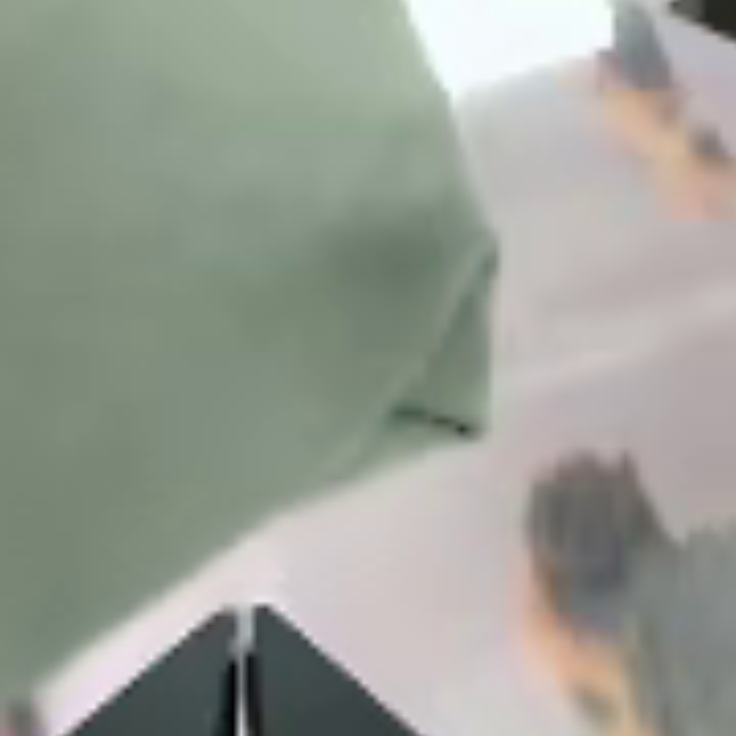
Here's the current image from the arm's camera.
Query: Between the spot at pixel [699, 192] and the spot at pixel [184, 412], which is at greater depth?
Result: spot at pixel [699, 192]
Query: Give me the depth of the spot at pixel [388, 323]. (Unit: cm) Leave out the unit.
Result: 59.6
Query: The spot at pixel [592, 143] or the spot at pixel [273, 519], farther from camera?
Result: spot at pixel [592, 143]
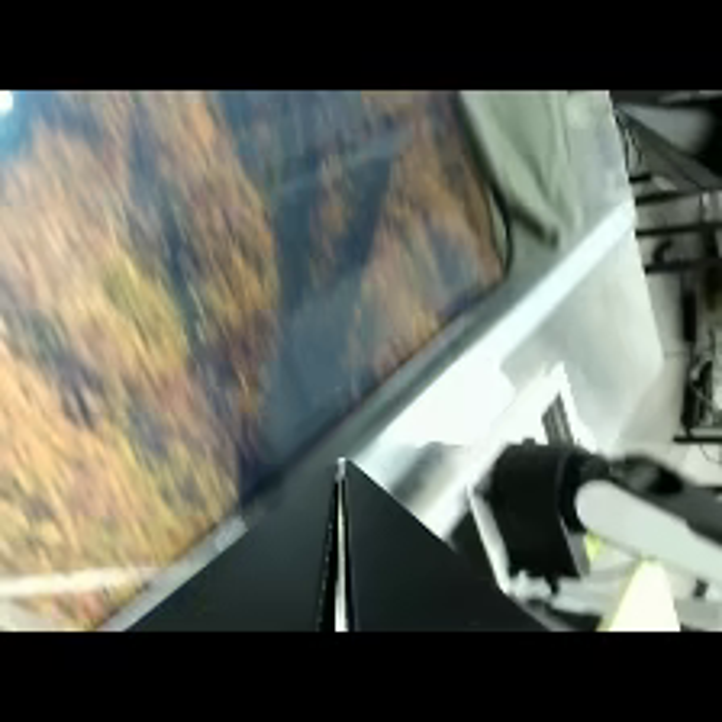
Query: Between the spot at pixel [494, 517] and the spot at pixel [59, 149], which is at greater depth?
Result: spot at pixel [494, 517]
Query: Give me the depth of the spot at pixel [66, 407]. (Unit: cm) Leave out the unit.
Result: 46.3
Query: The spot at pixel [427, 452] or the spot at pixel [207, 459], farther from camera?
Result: spot at pixel [427, 452]
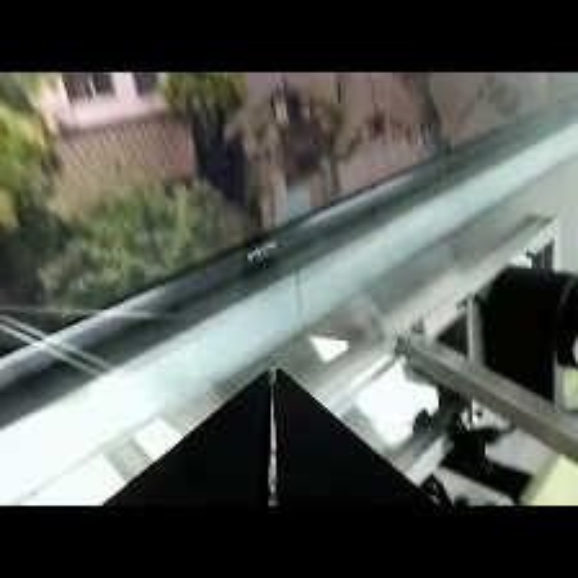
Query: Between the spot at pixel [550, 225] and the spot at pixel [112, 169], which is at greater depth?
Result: spot at pixel [550, 225]
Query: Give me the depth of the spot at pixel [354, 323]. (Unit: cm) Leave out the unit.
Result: 50.0
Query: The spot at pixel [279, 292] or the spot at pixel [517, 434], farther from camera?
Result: spot at pixel [517, 434]
